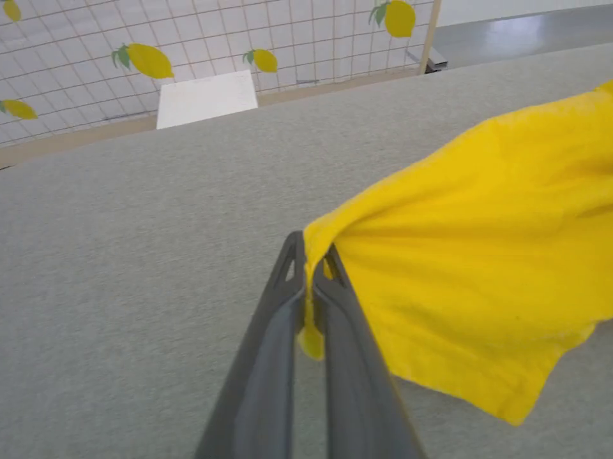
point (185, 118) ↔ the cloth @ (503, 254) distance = 650 mm
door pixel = not in this picture
